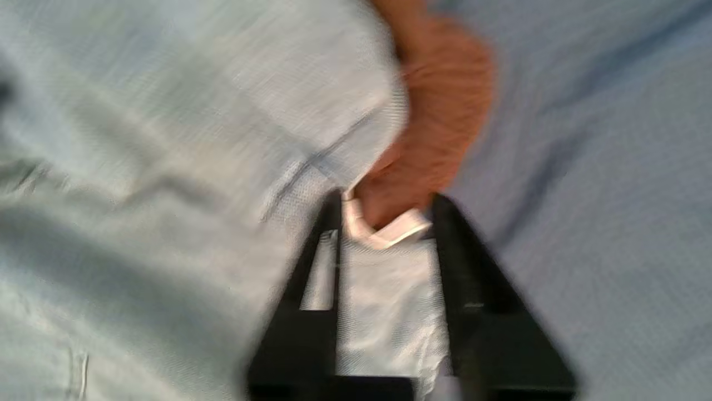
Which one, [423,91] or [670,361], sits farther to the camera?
[670,361]

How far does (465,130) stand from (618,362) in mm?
177

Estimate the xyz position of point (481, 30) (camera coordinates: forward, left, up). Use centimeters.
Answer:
(16.9, -5.9, 8.2)

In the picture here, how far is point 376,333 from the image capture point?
21.9 centimetres

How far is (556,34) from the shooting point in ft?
0.565

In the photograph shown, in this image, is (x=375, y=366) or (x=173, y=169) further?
(x=375, y=366)

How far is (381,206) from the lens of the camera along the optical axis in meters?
0.172

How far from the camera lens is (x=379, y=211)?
17.2 centimetres

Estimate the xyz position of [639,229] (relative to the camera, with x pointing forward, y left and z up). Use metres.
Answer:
(0.201, -0.159, -0.014)

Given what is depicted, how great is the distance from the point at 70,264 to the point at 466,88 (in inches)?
8.42

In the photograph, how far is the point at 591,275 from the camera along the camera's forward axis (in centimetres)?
20.9

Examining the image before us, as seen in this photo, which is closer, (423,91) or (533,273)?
(423,91)

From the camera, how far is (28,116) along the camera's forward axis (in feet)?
0.462

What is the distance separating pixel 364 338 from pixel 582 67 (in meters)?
0.189

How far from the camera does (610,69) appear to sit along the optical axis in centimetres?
17.8

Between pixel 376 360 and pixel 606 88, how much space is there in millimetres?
200

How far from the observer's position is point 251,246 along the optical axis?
0.629ft

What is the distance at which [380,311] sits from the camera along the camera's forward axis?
21.1 cm

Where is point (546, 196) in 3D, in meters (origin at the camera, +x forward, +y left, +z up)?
(0.200, -0.106, 0.004)

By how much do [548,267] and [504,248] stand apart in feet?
0.099
